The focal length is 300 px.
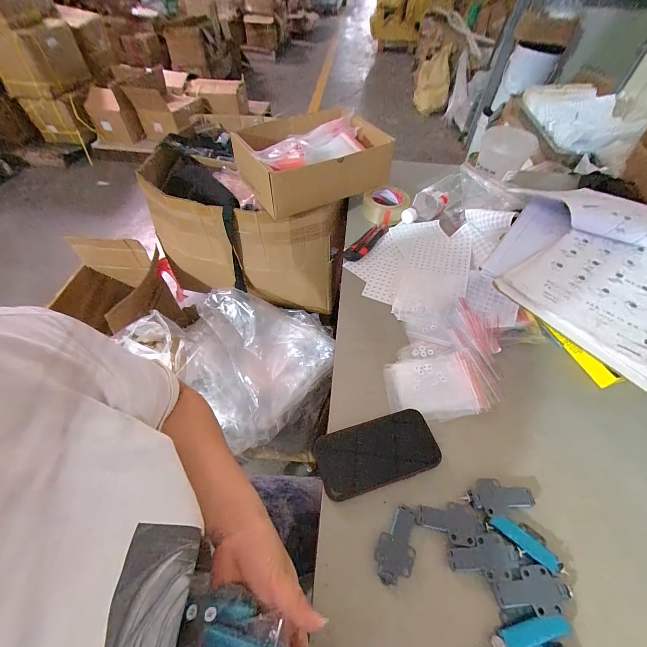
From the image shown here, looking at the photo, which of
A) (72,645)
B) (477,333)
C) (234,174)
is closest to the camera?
(72,645)

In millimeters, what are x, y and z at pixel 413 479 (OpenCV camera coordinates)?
(119, 206, 400)

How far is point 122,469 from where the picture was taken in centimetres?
23.2

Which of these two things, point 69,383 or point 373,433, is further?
point 373,433

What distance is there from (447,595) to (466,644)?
1.52 inches

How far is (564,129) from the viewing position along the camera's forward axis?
111.3 cm

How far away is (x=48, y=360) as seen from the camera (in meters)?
0.207

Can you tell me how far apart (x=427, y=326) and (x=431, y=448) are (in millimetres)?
218

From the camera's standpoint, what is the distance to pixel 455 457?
1.369 ft

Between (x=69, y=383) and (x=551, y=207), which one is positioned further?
(x=551, y=207)

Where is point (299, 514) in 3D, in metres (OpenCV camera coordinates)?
(-0.040, 0.312, 0.499)

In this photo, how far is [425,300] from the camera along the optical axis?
59.2 cm

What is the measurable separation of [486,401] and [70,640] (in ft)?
1.656

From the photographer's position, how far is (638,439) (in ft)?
1.476

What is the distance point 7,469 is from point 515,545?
478mm

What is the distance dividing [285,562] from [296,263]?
0.654 metres

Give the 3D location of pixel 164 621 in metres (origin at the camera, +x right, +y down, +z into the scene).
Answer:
(-0.123, 0.229, 0.234)

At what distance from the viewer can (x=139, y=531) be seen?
233 mm

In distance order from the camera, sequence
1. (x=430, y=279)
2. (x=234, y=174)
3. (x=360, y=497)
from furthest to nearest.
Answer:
1. (x=234, y=174)
2. (x=430, y=279)
3. (x=360, y=497)

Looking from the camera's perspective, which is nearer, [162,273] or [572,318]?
[572,318]

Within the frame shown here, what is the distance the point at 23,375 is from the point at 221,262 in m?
0.692

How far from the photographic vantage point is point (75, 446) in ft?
0.679

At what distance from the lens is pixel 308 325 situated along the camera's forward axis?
36.11 inches
